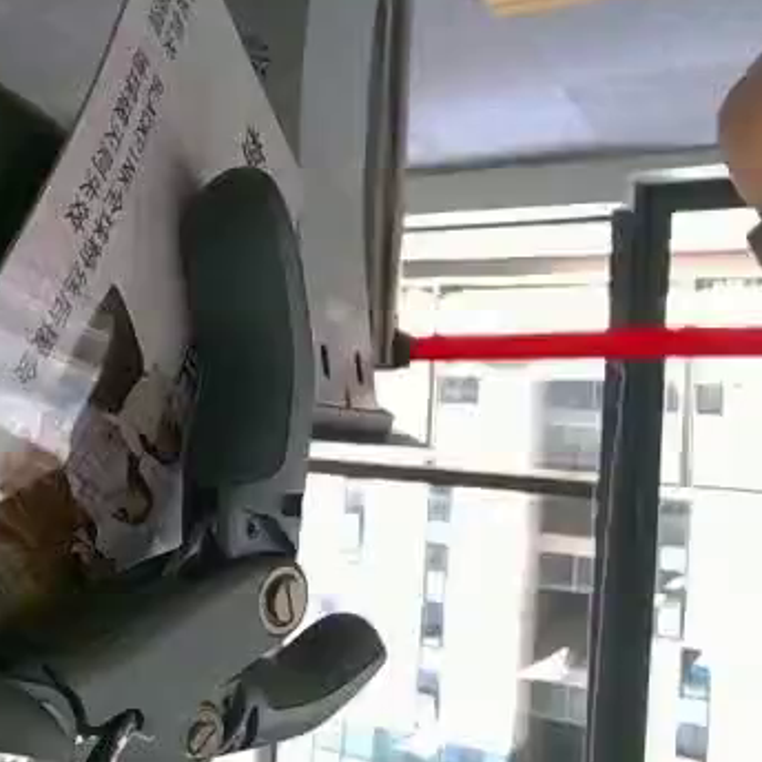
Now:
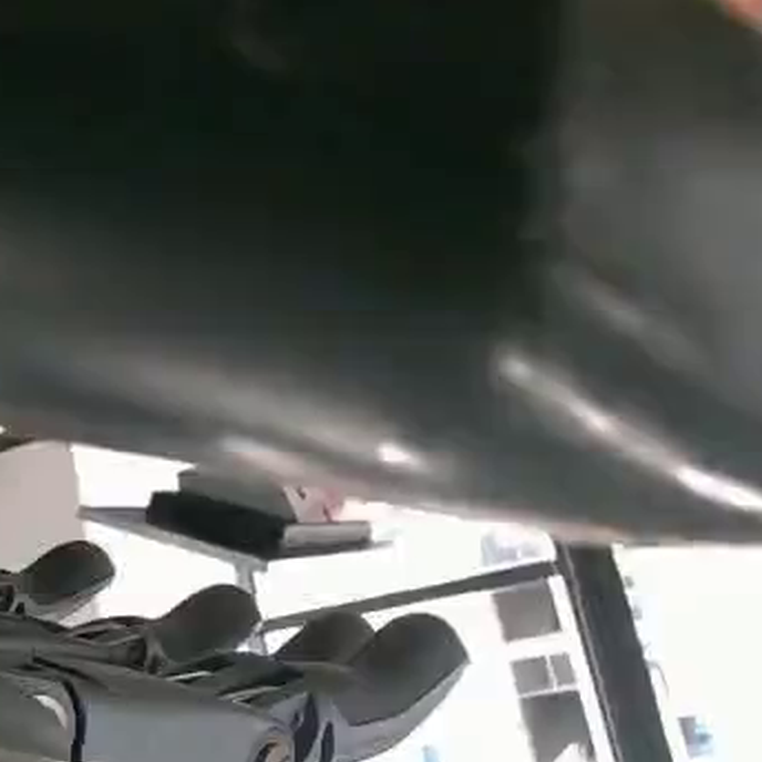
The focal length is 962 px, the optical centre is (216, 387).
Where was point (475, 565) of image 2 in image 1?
[526, 451]
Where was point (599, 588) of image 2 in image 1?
[643, 506]
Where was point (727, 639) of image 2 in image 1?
[756, 589]
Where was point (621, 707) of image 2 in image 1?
[626, 623]
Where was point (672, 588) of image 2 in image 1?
[717, 525]
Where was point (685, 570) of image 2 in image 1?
[737, 512]
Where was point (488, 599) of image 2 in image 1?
[529, 486]
